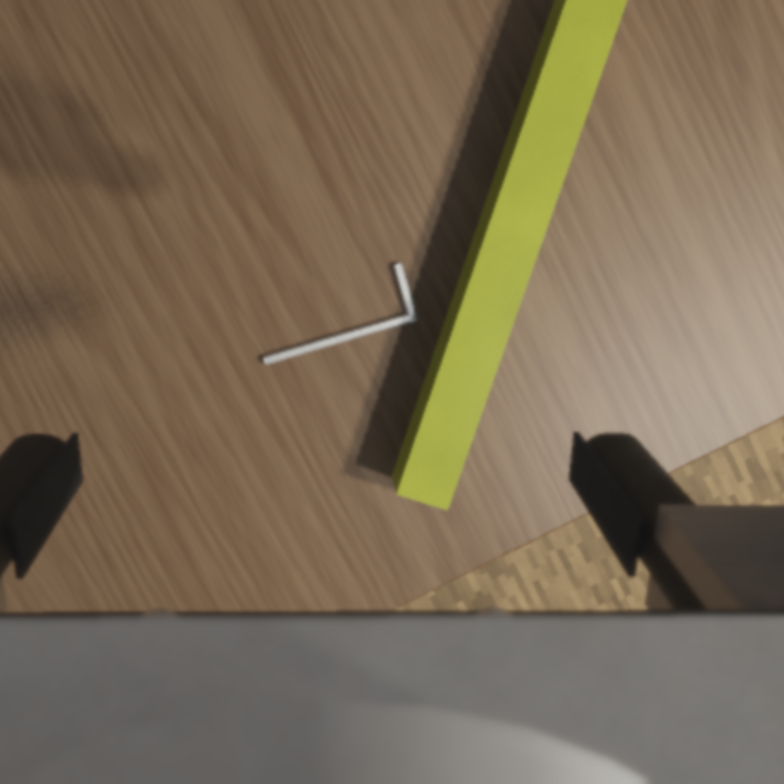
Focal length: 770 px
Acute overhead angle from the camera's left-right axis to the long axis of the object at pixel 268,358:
16°
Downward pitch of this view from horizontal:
78°
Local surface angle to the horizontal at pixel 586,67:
0°
